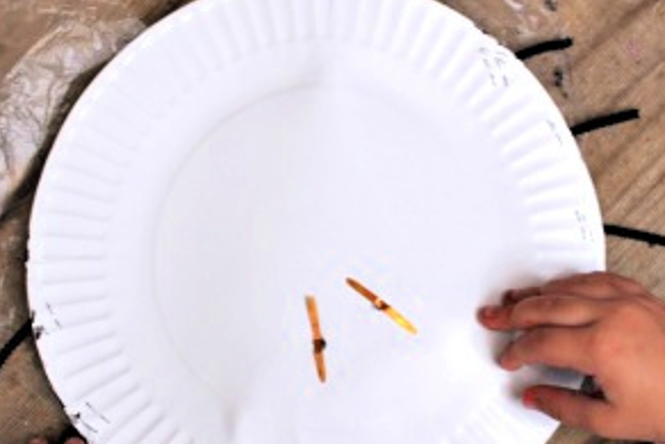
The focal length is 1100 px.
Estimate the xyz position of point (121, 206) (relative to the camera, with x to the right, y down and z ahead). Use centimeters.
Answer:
(-12, -1, 62)

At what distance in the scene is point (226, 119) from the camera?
0.63 m

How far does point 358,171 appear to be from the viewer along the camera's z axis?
633 millimetres

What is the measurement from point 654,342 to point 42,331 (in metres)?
0.34

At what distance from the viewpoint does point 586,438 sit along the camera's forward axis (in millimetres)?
660

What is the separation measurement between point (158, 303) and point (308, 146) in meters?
0.12

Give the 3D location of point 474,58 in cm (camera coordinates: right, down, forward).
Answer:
(8, -9, 64)

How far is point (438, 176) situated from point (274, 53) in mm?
118

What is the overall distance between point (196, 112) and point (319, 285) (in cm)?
12

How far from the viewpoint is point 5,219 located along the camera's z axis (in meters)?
0.65

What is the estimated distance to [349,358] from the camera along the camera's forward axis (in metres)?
0.63

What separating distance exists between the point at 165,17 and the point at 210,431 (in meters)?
0.24

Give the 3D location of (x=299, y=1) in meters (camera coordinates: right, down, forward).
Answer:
(-0.02, -0.13, 0.63)

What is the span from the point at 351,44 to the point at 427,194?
0.10 meters

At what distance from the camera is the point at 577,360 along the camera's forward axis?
2.01 ft

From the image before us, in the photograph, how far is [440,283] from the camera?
24.9 inches

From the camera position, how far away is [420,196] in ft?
2.08

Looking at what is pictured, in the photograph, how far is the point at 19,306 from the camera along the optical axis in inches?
25.4
